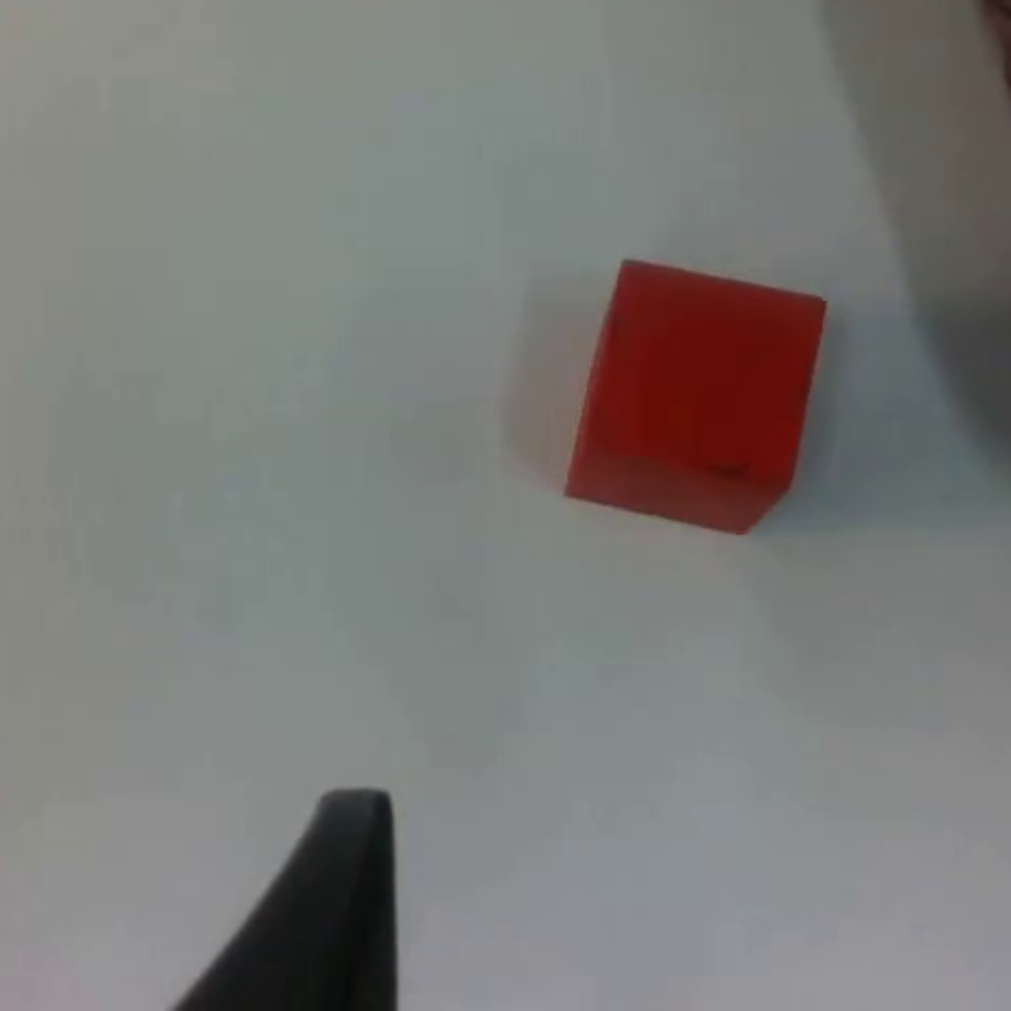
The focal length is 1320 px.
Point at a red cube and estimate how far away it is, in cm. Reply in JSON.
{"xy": [698, 395], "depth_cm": 31.2}
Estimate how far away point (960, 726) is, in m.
0.343
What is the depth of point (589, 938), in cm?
33.2
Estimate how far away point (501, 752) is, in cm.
34.2
